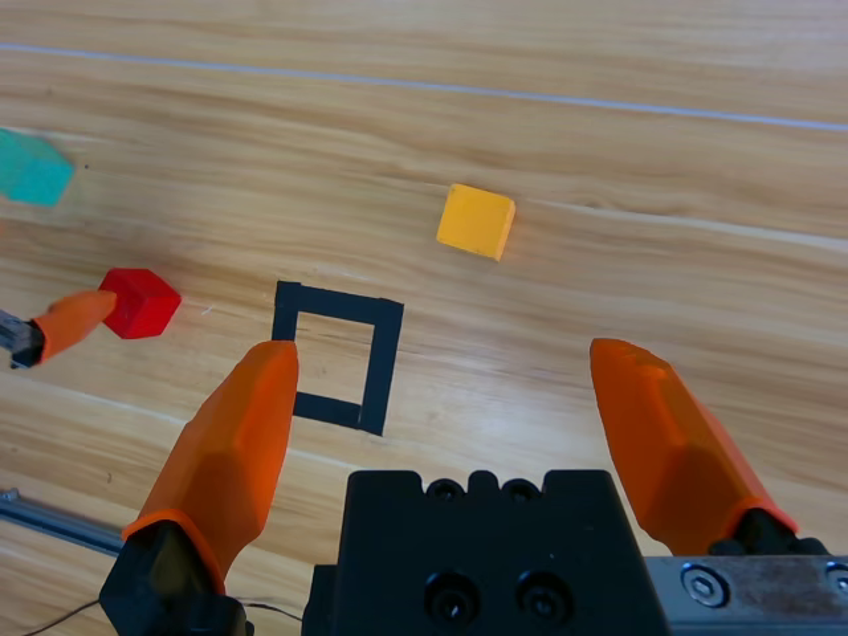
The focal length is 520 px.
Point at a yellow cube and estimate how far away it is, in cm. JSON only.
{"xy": [477, 219], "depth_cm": 32.6}
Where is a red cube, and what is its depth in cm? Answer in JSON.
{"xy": [138, 304], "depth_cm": 38.5}
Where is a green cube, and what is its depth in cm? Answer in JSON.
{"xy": [35, 168], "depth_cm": 40.6}
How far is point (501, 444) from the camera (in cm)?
37.7
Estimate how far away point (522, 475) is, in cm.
37.5
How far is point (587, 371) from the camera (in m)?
0.359
